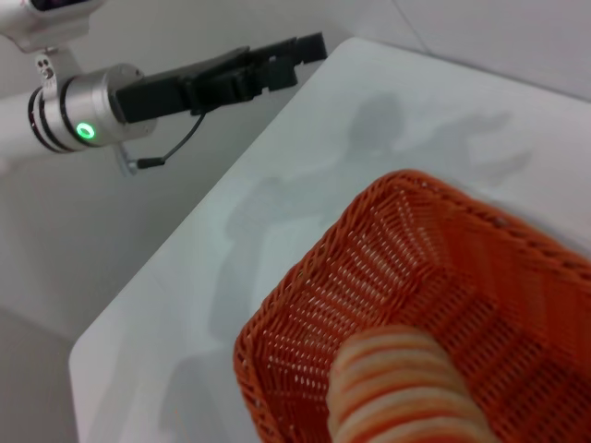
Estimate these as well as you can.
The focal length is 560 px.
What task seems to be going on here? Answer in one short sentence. A robot seems to be putting a bread-like item into a basket or taking it out.
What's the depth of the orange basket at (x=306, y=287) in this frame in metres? 0.448 metres.
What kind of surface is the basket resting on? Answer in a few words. A plain white tabletop.
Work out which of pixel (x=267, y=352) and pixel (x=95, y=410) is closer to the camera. Pixel (x=267, y=352).
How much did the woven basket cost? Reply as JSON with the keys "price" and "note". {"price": null, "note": "The photo doesn't show what the basket cost, so I can't tell."}
